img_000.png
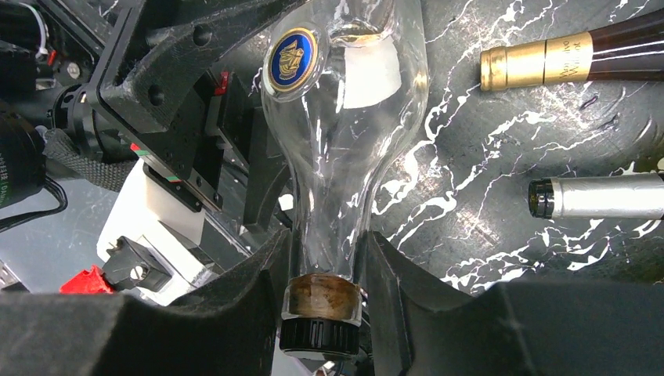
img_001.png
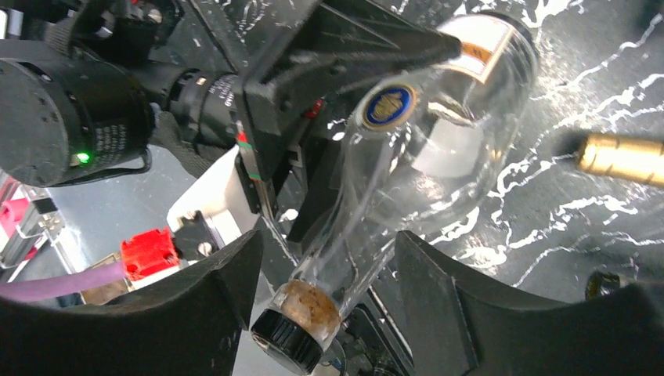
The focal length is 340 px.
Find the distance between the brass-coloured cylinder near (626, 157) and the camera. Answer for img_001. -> 21.6 cm
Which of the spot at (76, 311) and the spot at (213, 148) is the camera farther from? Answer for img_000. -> the spot at (213, 148)
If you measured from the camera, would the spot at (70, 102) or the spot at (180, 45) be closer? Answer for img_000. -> the spot at (180, 45)
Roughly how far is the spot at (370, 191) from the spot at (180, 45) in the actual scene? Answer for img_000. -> 9.4 cm
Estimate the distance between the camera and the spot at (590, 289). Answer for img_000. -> 3.4 cm
